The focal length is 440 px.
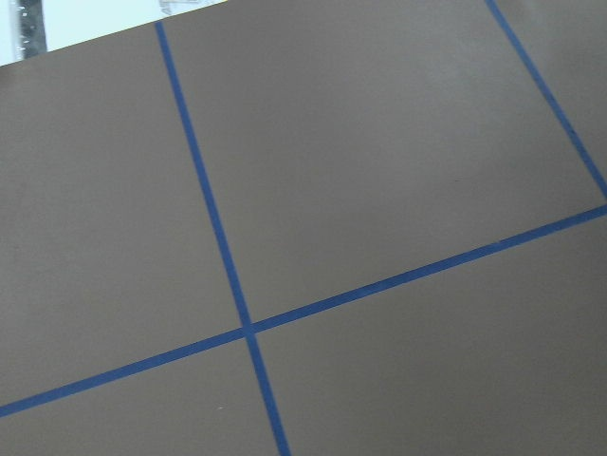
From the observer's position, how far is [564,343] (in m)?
0.41

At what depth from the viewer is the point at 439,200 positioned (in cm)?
46.5

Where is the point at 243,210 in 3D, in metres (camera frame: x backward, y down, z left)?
(-0.469, -0.021, 0.064)

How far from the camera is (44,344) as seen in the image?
43.3cm

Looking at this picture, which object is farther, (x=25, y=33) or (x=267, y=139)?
(x=25, y=33)

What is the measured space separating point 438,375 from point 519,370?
75 mm

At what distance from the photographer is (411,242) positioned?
1.481ft

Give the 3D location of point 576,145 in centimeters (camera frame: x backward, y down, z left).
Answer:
(-47.9, -9.2, -29.7)

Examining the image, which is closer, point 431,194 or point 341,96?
point 431,194

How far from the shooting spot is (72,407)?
16.25 inches

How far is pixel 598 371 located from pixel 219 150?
436 mm

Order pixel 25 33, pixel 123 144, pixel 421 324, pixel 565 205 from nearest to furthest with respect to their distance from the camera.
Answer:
pixel 421 324
pixel 565 205
pixel 123 144
pixel 25 33

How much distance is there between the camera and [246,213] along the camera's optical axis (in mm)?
467

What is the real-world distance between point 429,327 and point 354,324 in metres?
0.07

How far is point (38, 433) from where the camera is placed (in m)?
0.41

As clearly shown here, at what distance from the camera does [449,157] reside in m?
0.48

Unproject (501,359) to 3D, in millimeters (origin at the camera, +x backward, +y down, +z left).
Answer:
(-413, 121, -185)

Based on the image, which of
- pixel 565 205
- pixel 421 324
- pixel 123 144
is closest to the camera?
pixel 421 324

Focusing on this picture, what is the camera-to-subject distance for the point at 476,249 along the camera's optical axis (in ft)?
1.47

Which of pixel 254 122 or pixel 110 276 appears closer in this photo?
pixel 110 276

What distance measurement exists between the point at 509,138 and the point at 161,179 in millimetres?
384

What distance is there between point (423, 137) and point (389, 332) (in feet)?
0.71

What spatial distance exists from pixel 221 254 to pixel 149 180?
0.388ft
